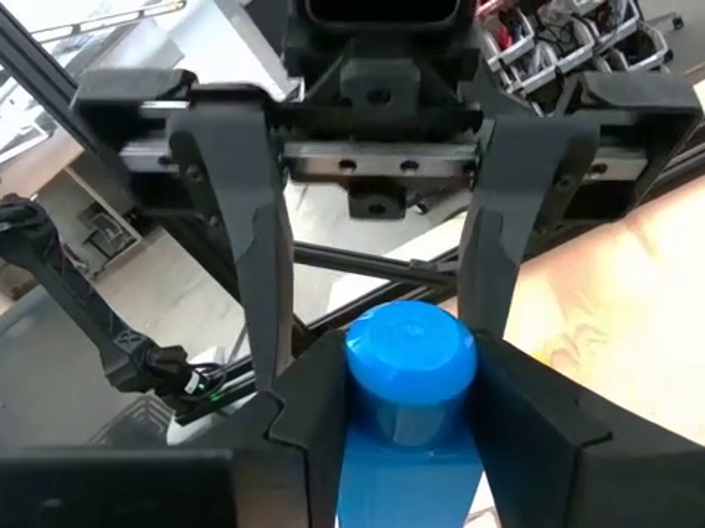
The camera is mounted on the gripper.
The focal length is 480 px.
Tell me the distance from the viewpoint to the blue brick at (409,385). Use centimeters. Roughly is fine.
9
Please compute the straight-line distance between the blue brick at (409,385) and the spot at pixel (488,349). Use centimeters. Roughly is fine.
2
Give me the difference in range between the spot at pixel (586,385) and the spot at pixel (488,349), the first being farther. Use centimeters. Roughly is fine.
29
